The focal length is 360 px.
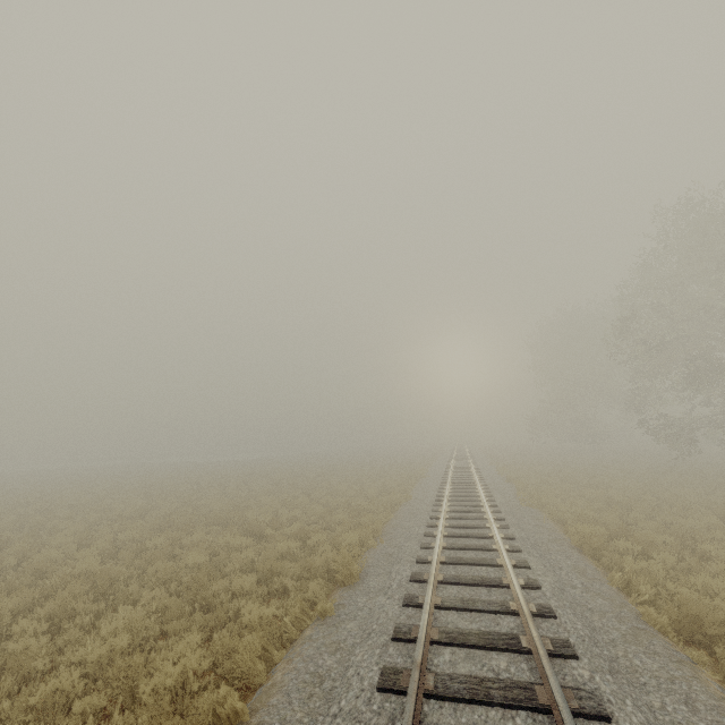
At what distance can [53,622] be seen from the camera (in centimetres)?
724

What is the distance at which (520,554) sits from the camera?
28.8 ft

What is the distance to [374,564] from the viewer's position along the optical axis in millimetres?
8938

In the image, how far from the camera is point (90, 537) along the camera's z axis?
1331 centimetres

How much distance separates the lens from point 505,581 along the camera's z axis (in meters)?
7.13

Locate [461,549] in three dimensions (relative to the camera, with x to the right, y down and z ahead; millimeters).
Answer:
(2527, 4780, 9242)

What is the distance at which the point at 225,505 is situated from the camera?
16.7 metres

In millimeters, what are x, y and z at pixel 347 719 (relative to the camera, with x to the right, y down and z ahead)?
(-167, 3907, 3963)

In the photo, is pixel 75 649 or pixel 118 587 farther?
pixel 118 587

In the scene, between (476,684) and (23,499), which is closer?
(476,684)

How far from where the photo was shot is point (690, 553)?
9555 mm

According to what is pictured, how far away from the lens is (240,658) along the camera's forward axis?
527cm

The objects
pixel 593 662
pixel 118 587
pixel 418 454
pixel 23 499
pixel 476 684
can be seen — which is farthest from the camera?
pixel 418 454

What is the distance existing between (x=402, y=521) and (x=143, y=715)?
9.51 m

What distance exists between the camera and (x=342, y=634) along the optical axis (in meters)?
5.88

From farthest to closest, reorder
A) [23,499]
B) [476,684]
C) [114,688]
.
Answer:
[23,499], [114,688], [476,684]

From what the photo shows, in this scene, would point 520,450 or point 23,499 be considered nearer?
point 23,499

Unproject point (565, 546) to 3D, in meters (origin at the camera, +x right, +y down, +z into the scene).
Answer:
(5.48, 4.96, 9.77)

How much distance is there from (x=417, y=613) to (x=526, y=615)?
5.71 feet

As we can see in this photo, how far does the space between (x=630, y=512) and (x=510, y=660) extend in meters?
11.6
